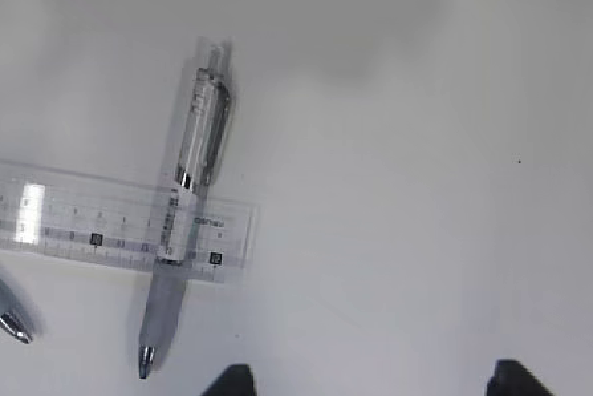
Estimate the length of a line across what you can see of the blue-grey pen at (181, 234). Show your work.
True span ≈ 14.7 cm
Opposite edges: (153, 365), (223, 46)
Span in pixels = √((223 - 153)² + (365 - 46)²) = 327 px
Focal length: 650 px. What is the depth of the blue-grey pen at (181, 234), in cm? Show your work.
Depth = focal length × true span / span in pixels = 650 × 14.7 / 327 = 29.2 cm
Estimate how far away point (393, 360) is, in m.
0.311
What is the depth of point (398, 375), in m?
0.312
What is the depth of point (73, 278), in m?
0.292
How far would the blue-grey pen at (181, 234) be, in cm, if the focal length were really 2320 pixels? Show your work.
Depth = focal length × true span / span in pixels = 2320 × 14.7 / 327 = 104.3 cm
